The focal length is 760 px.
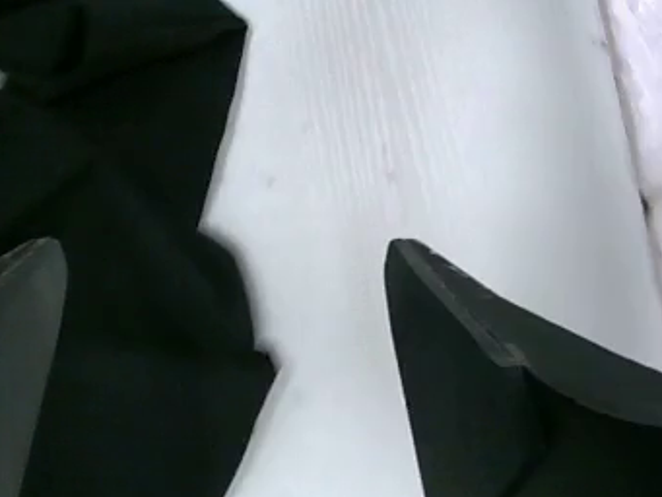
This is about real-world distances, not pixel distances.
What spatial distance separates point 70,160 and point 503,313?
29.6 cm

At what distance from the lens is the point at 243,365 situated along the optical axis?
1.226ft

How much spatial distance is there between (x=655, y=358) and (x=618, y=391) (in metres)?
0.334

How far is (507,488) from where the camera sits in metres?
0.085

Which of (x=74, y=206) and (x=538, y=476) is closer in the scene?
(x=538, y=476)

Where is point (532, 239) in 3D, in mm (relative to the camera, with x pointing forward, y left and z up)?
(379, -96, 5)

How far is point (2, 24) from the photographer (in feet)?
1.129

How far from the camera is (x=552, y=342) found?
0.095 metres

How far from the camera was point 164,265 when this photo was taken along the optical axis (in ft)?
1.209

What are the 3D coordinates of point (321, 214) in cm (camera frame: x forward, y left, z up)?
(37.5, 0.5, 1.7)

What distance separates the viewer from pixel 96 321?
0.368 m

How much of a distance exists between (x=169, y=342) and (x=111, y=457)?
64 mm

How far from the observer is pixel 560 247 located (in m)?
0.380

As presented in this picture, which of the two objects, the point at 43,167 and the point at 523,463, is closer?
the point at 523,463

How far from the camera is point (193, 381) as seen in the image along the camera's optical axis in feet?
1.223

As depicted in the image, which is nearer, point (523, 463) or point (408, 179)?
point (523, 463)

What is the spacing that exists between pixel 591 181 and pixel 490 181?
0.157 ft

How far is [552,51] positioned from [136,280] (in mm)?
231

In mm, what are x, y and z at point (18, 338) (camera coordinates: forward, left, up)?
(119, 50, -15)

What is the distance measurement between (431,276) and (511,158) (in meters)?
0.269

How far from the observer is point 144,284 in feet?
1.209
